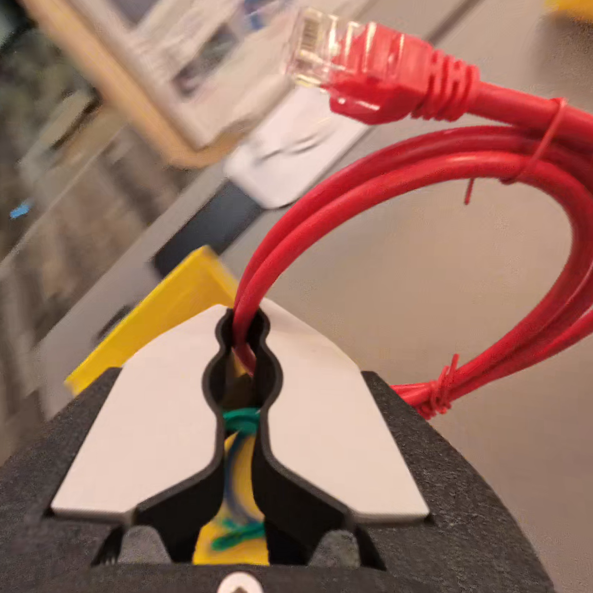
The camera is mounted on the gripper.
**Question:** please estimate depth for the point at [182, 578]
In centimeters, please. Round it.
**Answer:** 5 centimeters

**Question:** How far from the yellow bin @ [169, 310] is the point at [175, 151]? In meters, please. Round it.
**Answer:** 0.17 meters

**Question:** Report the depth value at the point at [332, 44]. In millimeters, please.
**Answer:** 86 millimeters

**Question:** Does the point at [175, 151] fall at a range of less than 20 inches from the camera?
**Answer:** yes

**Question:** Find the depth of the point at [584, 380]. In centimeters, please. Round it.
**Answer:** 31 centimeters

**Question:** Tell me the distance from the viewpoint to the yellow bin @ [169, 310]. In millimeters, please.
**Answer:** 418 millimeters

